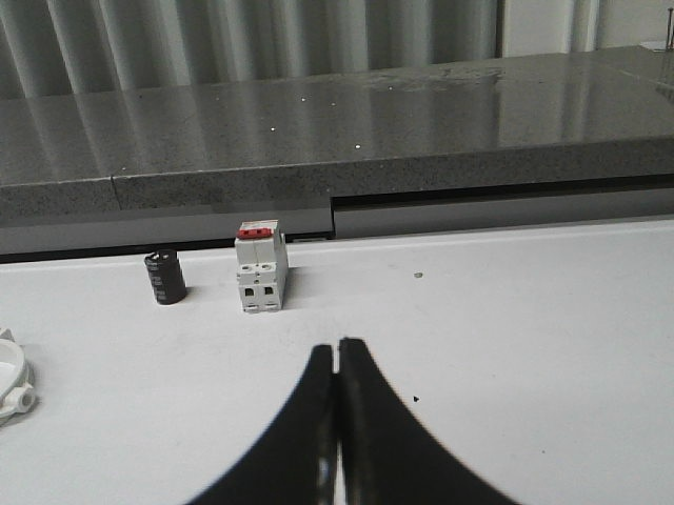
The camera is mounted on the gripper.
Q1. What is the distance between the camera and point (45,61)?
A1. approximately 106 cm

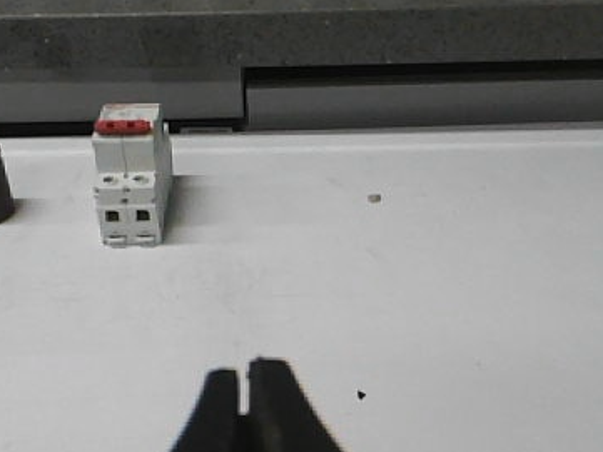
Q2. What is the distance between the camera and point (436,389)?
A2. approximately 39 cm

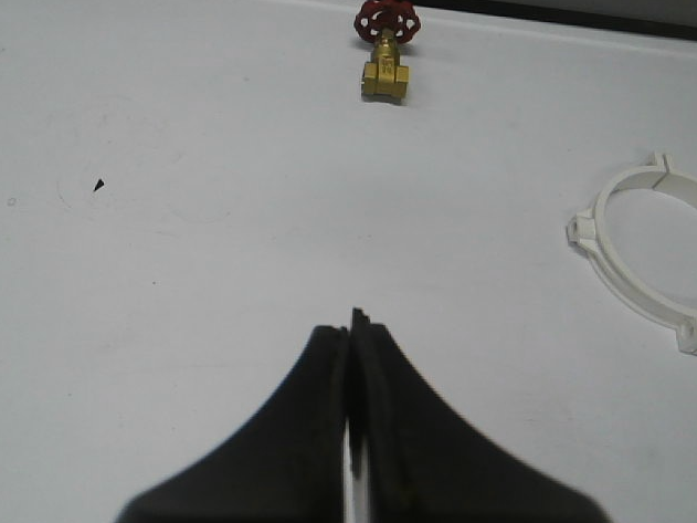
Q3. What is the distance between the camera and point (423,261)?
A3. approximately 36 cm

